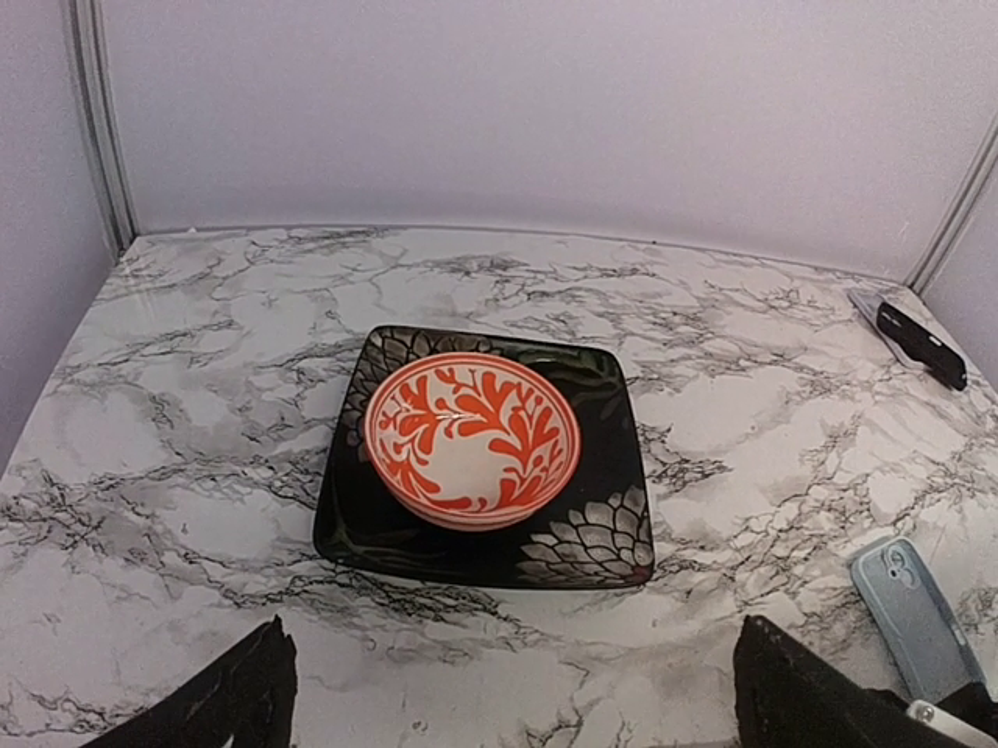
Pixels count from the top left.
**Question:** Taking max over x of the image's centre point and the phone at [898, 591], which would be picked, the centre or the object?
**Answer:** the object

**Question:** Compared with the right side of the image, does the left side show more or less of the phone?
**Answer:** less

